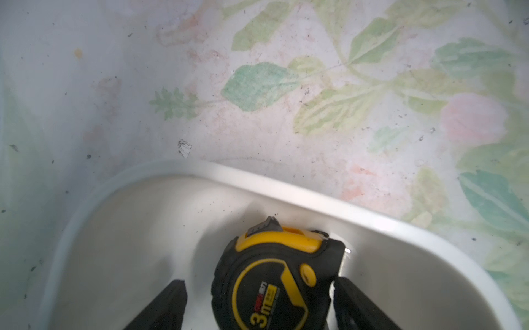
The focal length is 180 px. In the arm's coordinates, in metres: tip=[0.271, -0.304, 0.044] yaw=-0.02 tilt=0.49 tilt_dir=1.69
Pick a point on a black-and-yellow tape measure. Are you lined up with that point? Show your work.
Black-and-yellow tape measure: at (274, 279)
Where the gripper would land: (258, 281)
Offset right in the picture: about 0.008 m
Offset up in the picture: about 0.007 m
Picture right, in the arm's axes = (cos(yaw), sin(yaw)) = (cos(-0.02), sin(-0.02)) = (1.000, -0.020)
Picture up, in the arm's axes = (-sin(yaw), cos(yaw)) = (0.020, 1.000)
Move = offset right * picture right + offset up * picture up = 0.008 * (1.000, -0.020) + 0.007 * (0.020, 1.000) = (0.008, 0.007) m
Goal = tip + move = (0.271, -0.304) + (0.008, 0.007) = (0.279, -0.297) m
Distance to move = sqrt(0.008^2 + 0.007^2) = 0.011 m
Lined up (within 0.02 m)? 0.011 < 0.02, so yes
